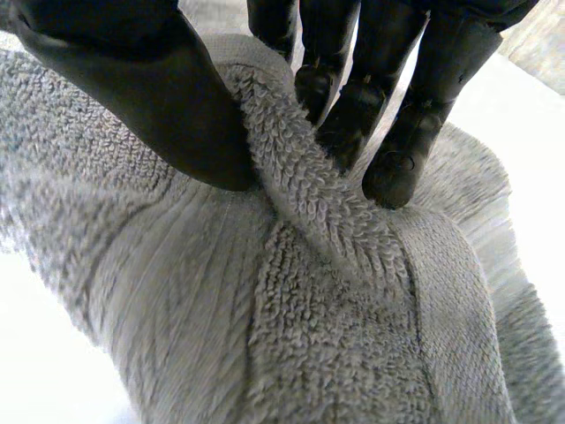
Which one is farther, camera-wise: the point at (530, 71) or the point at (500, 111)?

That's the point at (530, 71).

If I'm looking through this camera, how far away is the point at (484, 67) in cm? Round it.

Maybe 49 cm.

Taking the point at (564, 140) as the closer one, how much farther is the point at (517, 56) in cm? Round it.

Around 11 cm, I think.

